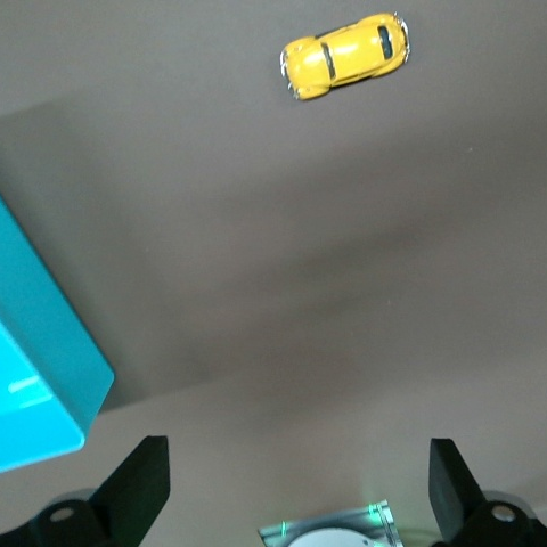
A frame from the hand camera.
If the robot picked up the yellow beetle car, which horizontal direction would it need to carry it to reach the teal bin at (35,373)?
left
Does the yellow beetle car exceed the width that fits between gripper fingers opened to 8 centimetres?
nope
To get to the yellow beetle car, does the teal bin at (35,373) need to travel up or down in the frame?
up
